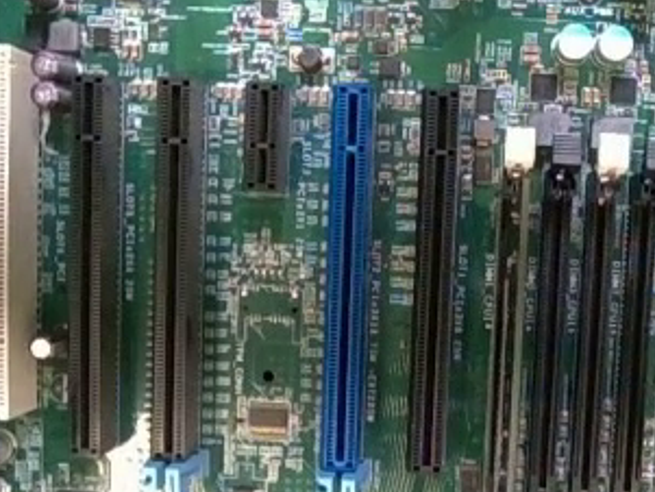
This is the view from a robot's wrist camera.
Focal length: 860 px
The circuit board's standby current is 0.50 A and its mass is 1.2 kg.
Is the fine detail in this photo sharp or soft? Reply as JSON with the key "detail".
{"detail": "soft"}

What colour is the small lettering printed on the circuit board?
The small lettering printed on the board is white.

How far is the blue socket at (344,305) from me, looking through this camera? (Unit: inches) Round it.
8 inches

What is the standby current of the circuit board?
The circuit board's standby current is 0.50 A.

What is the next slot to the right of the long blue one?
A long black slot is next to it on the right.

